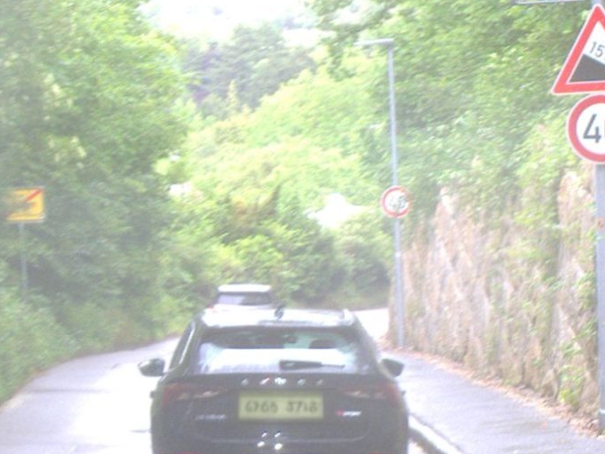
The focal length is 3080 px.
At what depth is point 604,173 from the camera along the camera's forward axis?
32188mm

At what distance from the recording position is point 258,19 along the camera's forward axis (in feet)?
86.0

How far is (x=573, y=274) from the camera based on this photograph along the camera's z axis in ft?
113

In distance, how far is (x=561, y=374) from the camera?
35443 millimetres

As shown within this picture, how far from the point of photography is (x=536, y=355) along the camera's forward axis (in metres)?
38.7

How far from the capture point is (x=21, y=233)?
51566 millimetres
